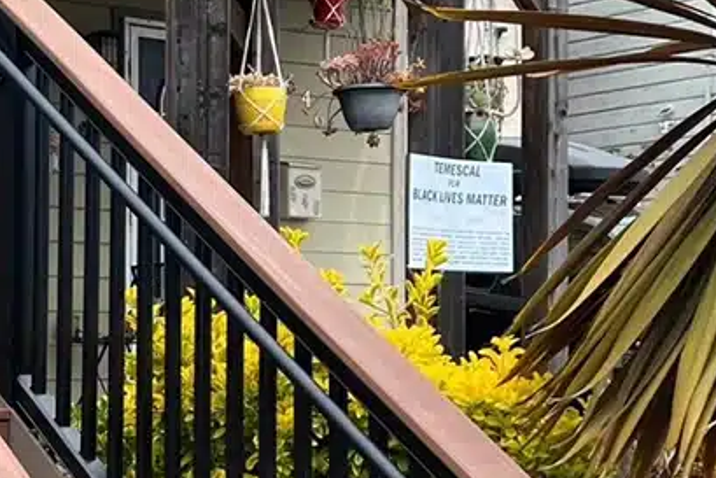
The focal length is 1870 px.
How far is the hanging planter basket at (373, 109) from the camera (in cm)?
790.6
